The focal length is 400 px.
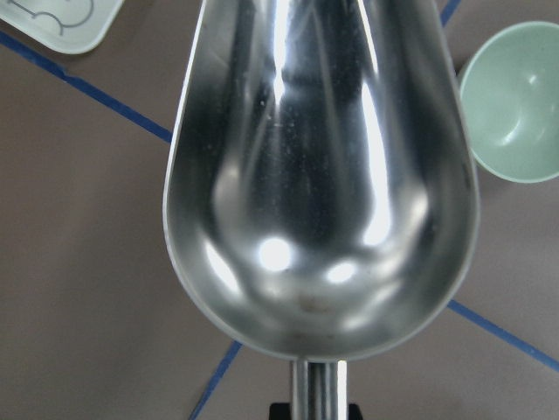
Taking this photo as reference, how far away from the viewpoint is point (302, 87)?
165 mm

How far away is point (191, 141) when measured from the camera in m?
0.162

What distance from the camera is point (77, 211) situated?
14.75 inches

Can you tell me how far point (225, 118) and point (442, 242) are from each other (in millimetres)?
97

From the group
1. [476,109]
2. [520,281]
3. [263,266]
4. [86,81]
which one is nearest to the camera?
[263,266]

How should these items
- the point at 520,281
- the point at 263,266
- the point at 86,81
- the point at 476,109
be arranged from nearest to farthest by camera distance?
the point at 263,266, the point at 86,81, the point at 476,109, the point at 520,281

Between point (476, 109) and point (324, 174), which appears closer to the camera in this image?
point (324, 174)

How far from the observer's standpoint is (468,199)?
6.35 inches

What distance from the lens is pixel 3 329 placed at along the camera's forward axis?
0.383 m

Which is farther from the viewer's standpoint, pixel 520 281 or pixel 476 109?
pixel 520 281

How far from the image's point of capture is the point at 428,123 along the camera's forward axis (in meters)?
0.164

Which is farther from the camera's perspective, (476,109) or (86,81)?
(476,109)

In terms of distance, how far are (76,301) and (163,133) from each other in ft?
0.594

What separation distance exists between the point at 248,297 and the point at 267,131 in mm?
66

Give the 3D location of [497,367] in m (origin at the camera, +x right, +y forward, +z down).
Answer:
(0.234, 0.436, 0.171)

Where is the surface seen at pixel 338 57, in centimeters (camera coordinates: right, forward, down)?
(2.3, 16.4, -6.1)

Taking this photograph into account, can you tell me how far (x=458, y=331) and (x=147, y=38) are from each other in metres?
0.420

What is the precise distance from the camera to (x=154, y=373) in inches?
15.87

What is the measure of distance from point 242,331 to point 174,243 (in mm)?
41

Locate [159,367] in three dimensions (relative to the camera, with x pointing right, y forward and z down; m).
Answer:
(-0.121, 0.403, 0.159)

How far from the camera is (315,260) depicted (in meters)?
0.149

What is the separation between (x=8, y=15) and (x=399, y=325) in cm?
39.8

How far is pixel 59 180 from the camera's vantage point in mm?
369
